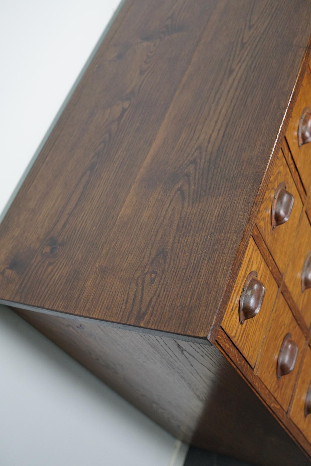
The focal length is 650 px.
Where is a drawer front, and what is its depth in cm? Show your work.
Position in the image: (260, 320)
Edge pixels: (246, 359), (252, 238)
Apparent size = √((252 - 246)² + (359 - 238)²) = 121 px
Real size ≈ 17.0 cm
Distance from the camera = focal length · real size / apparent size = 650 · 17.0 / 121 = 91.3 cm
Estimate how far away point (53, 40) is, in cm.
116.9
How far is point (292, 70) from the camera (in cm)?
98.7
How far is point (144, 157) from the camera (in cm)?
101.1
